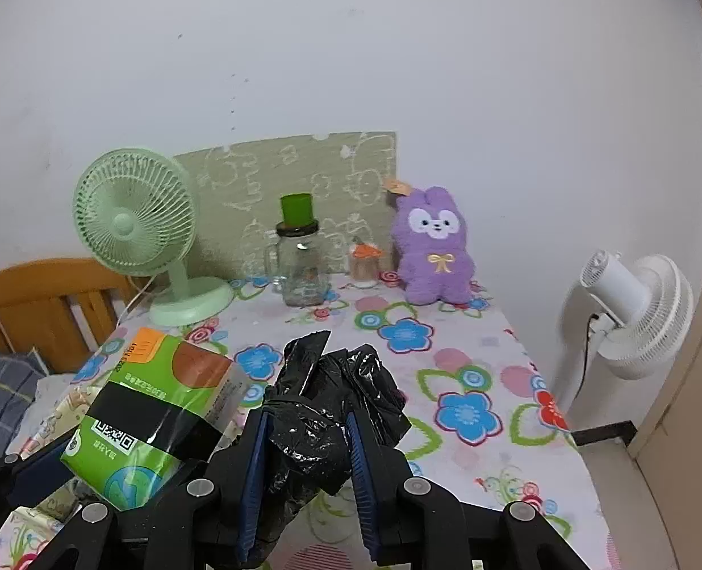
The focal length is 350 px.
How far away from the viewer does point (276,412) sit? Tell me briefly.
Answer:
Approximately 11.1 centimeters.
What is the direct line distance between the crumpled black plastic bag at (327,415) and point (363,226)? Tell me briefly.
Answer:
Close to 61.3 centimeters.
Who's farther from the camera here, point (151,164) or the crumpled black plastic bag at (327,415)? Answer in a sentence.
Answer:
I'd go with point (151,164).
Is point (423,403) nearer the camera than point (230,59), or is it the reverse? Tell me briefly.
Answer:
Point (423,403), by the look of it.
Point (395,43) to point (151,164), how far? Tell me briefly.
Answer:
roughly 47.8 centimeters
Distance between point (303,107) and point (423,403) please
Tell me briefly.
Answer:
Somewhere around 54.4 centimeters.
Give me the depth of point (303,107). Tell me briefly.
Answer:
Approximately 59.5 centimeters.
